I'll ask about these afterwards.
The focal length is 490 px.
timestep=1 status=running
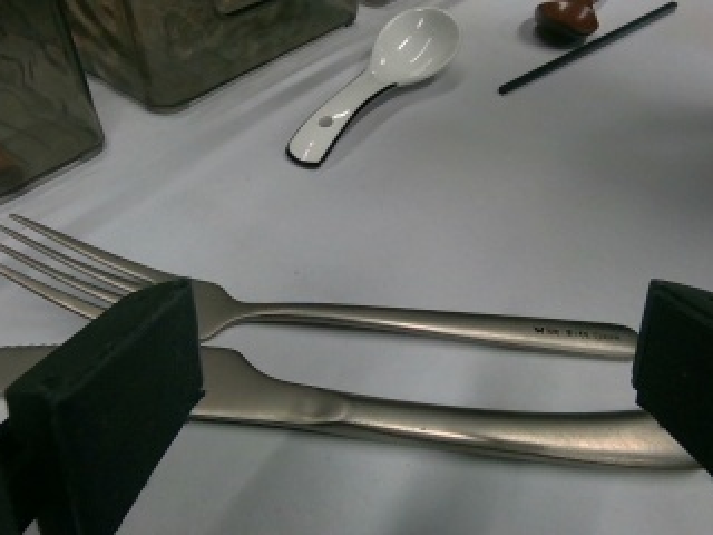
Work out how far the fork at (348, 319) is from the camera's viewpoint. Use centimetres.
I'd estimate 15.1 cm.
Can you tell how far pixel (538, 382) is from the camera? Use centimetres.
Depth: 14.5 cm.
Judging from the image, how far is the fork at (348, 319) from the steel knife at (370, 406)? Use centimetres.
Just about 3.0 cm.
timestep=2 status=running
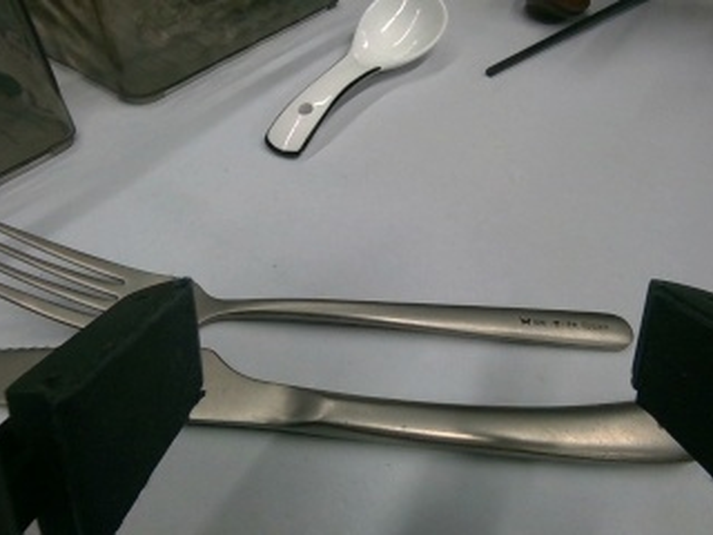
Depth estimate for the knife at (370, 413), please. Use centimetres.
12.6 cm from the camera.
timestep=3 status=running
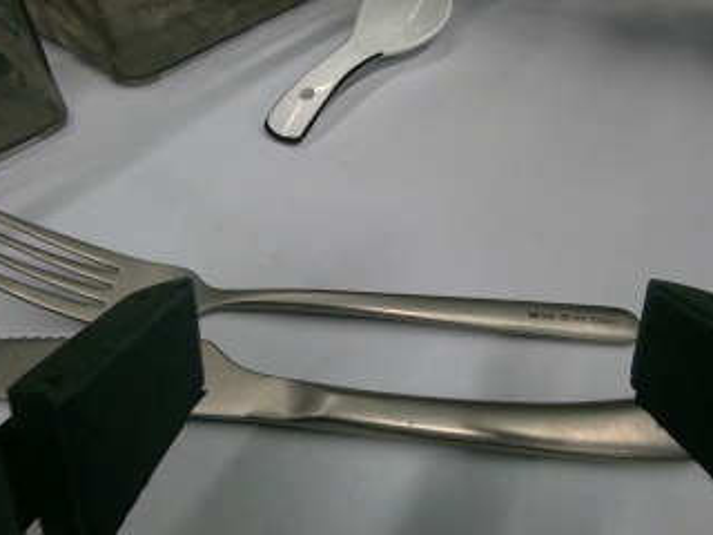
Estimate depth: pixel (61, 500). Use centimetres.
Estimated at 5.5 cm.
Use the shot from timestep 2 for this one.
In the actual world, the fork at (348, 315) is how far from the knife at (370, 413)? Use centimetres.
Somewhere around 3.1 cm.
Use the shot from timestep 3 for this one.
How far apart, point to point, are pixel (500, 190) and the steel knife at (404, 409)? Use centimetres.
My estimate is 10.1 cm.
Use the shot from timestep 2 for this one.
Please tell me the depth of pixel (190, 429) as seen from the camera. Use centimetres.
About 12.4 cm.
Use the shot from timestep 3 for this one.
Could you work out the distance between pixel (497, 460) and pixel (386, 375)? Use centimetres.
3.5 cm or so.
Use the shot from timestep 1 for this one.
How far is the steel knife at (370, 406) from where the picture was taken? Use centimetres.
Looks like 13.1 cm.
